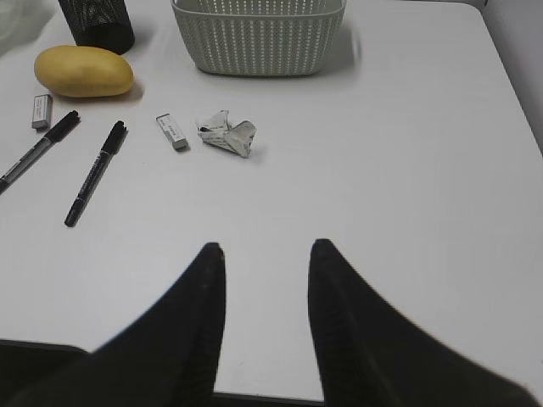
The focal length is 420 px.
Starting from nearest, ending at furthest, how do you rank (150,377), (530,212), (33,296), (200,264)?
(150,377), (200,264), (33,296), (530,212)

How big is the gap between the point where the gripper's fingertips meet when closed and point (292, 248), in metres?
0.27

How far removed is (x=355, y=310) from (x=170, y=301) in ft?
0.12

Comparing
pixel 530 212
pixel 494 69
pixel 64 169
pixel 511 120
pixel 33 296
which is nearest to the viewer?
pixel 33 296

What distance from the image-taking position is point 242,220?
0.40 metres

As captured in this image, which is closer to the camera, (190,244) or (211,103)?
(190,244)

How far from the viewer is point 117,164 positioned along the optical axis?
44.5cm

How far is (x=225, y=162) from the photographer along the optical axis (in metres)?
0.45

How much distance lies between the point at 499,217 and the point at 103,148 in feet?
1.34

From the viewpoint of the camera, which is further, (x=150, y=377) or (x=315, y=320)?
(x=315, y=320)

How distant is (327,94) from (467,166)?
18.3cm

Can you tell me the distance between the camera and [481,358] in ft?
1.07

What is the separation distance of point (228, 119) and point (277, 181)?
4.30 inches

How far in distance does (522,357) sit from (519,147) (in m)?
0.23

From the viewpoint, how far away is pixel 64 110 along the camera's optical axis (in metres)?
0.50

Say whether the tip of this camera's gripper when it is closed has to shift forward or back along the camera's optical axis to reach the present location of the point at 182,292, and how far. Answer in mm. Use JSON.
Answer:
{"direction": "back", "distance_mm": 32}

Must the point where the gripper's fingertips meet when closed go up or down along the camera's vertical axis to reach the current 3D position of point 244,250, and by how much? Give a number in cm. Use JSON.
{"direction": "down", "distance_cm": 3.2}

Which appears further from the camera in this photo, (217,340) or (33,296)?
(33,296)

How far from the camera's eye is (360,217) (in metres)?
0.40

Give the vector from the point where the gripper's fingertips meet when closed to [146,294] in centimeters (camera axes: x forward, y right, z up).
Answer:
(23.6, -10.7, -6.6)

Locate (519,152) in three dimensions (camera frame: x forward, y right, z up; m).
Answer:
(0.455, 0.267, 0.039)

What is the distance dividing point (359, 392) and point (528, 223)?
1.323 ft

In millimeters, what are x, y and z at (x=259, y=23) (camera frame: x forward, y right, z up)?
(466, -16, 184)

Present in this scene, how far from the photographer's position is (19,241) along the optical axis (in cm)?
38.9

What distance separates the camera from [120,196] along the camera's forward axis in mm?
420

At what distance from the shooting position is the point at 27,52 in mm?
569

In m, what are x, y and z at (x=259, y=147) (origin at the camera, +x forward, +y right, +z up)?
(0.461, -0.016, 0.045)
